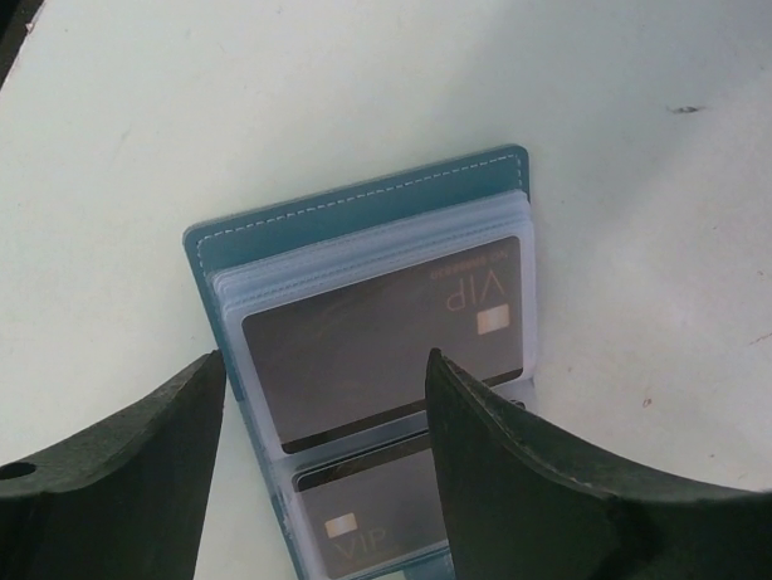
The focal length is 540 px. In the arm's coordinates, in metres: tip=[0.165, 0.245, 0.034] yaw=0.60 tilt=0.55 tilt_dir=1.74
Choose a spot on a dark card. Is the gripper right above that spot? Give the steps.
Dark card: at (341, 345)
Spot straight below the gripper: (314, 346)
Error right in the picture: about 0.008 m
Error up in the picture: about -0.001 m
Picture right, in the arm's axes = (cos(yaw), sin(yaw)) = (cos(0.60), sin(0.60)) = (0.825, 0.565)
Picture up, in the arm's axes = (-sin(yaw), cos(yaw)) = (-0.565, 0.825)
Move = error right * picture right + error up * picture up = 0.008 * (0.825, 0.565) + (-0.001) * (-0.565, 0.825) = (0.007, 0.004) m
Goal = tip + move = (0.165, 0.245) + (0.007, 0.004) = (0.172, 0.249) m
Distance to move = sqrt(0.007^2 + 0.004^2) = 0.008 m
Lined up (within 0.02 m)? 0.008 < 0.02, so yes
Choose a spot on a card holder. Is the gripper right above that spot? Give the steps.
Card holder: at (370, 273)
Spot straight below the gripper: (314, 346)
Error right in the picture: about 0.016 m
Error up in the picture: about 0.021 m
Picture right, in the arm's axes = (cos(yaw), sin(yaw)) = (cos(0.60), sin(0.60)) = (0.825, 0.565)
Picture up, in the arm's axes = (-sin(yaw), cos(yaw)) = (-0.565, 0.825)
Move = error right * picture right + error up * picture up = 0.016 * (0.825, 0.565) + 0.021 * (-0.565, 0.825) = (0.001, 0.026) m
Goal = tip + move = (0.165, 0.245) + (0.001, 0.026) = (0.166, 0.271) m
Distance to move = sqrt(0.001^2 + 0.026^2) = 0.026 m
Lined up (within 0.02 m)? 0.026 >= 0.02, so no
